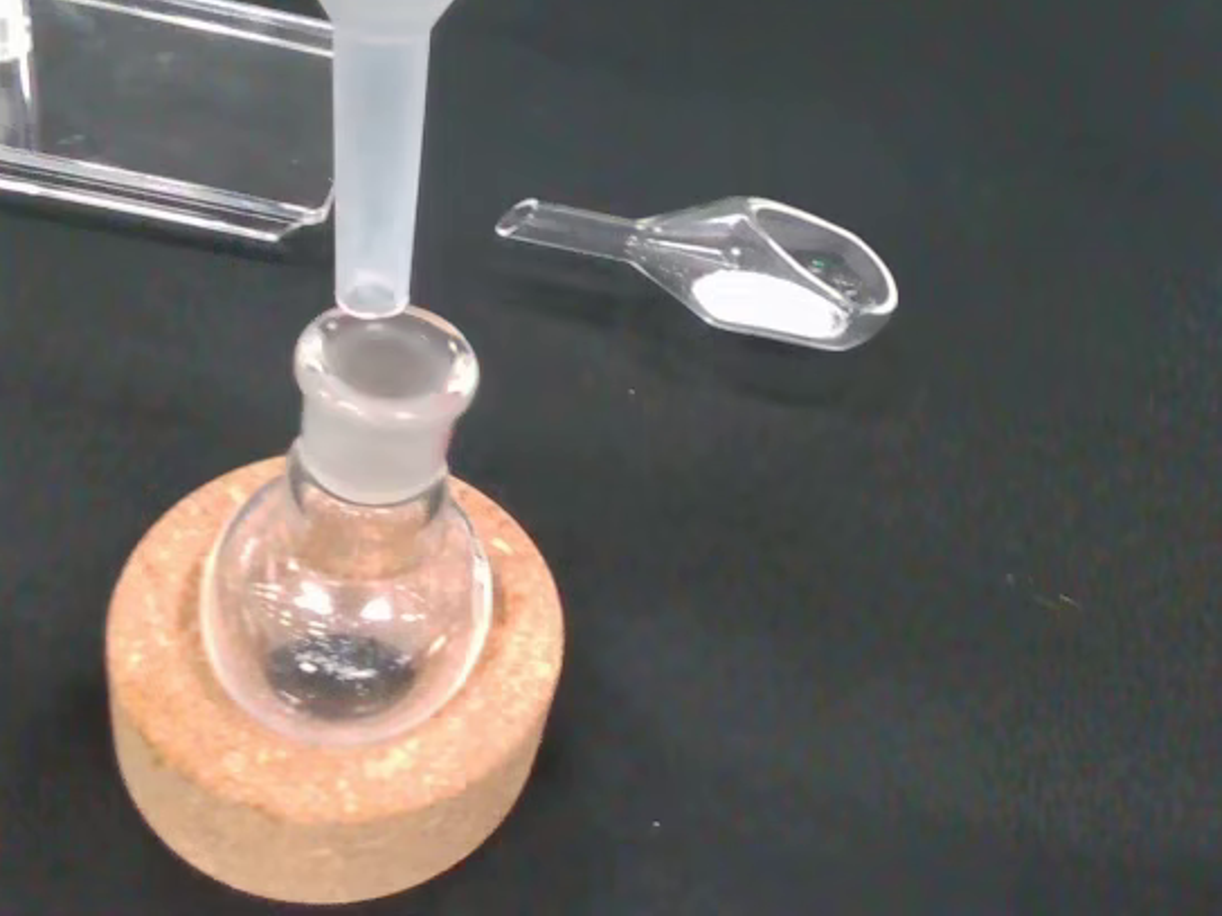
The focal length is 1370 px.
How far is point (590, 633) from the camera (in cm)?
28.4
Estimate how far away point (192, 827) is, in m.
0.224
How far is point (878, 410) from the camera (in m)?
0.351
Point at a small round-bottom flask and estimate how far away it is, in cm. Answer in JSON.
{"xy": [345, 602], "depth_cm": 21.9}
